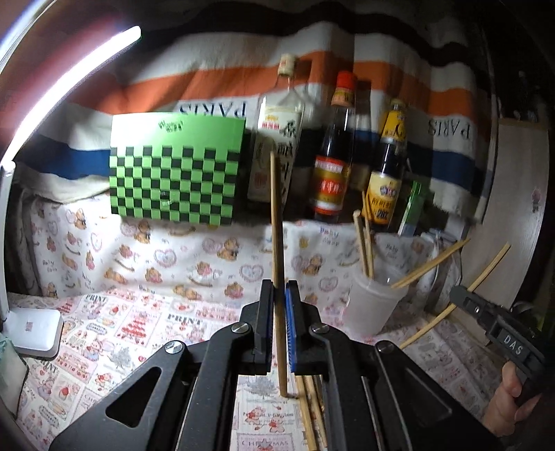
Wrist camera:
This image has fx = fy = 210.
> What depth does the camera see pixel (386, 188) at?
Its depth is about 317mm.
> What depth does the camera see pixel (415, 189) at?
Its depth is about 327mm.
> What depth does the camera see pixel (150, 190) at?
Its depth is about 225mm.
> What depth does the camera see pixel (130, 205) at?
Its depth is about 227mm.
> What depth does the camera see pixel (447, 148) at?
Its depth is about 296mm.
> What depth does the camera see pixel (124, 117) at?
Its depth is about 181mm.
